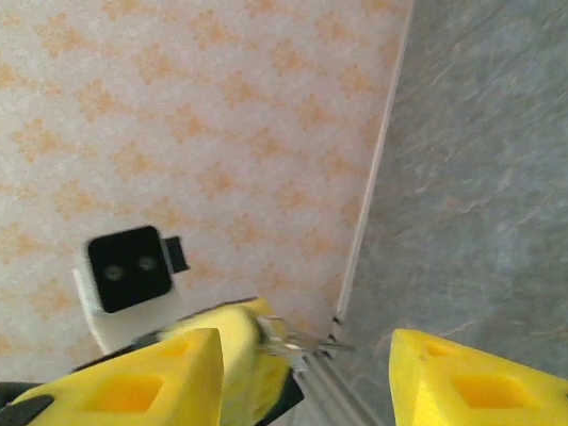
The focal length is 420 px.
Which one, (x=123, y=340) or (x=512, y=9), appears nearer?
(x=123, y=340)

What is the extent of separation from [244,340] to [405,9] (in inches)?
27.83

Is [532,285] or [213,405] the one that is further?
[532,285]

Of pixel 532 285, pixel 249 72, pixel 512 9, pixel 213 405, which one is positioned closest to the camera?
pixel 213 405

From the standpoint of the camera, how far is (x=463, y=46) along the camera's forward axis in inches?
18.93

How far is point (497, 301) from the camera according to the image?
0.374 metres

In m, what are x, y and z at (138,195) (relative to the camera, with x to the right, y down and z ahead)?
(-0.212, -0.026, 0.617)

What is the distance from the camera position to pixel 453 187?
0.455m

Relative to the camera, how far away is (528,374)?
0.228 ft

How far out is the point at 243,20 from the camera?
62.4 centimetres

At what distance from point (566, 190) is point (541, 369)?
0.475 ft

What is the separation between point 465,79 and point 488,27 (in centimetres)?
6.1

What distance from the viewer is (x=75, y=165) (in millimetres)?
587

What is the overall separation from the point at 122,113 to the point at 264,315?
0.512 meters

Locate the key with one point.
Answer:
(304, 341)

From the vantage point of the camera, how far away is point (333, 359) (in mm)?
650

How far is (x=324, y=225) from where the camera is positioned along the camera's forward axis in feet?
2.339

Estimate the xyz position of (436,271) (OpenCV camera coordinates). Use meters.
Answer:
(0.169, 0.064, 0.457)
